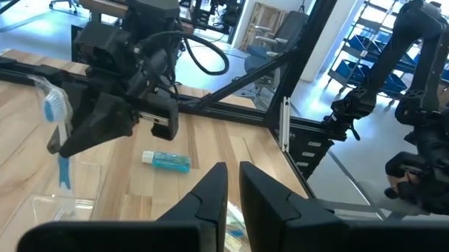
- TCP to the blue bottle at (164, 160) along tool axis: 303 mm
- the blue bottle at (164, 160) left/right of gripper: left
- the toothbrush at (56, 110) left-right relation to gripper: left
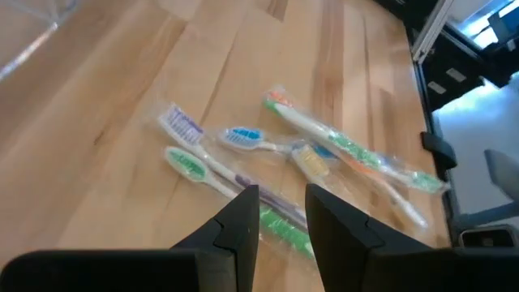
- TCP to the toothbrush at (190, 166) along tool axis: 66 mm
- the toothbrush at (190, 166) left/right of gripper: left
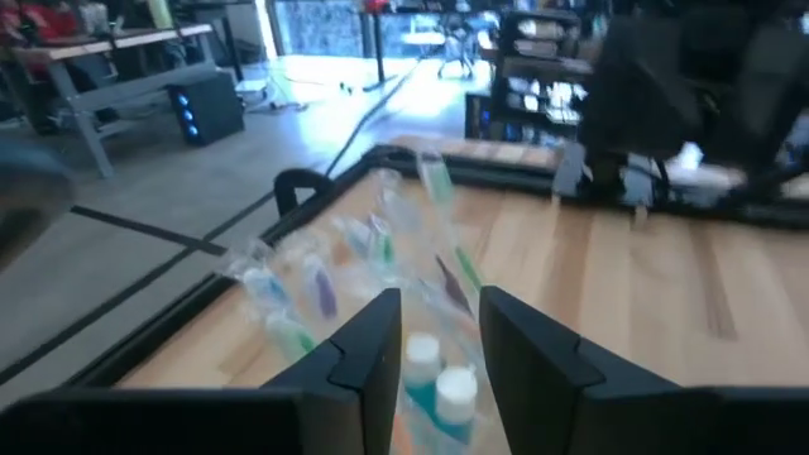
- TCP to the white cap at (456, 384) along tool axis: 88 mm
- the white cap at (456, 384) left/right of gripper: right
